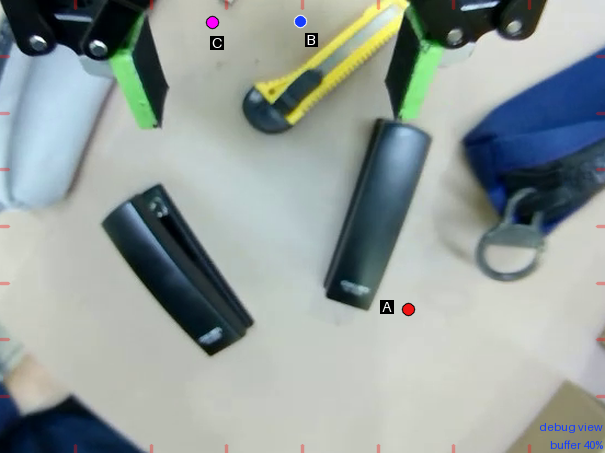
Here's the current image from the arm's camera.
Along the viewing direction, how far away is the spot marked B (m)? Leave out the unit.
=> 0.250
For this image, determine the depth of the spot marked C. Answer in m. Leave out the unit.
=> 0.254
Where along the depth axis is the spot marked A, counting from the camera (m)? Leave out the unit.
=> 0.265
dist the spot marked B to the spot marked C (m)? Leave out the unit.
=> 0.064
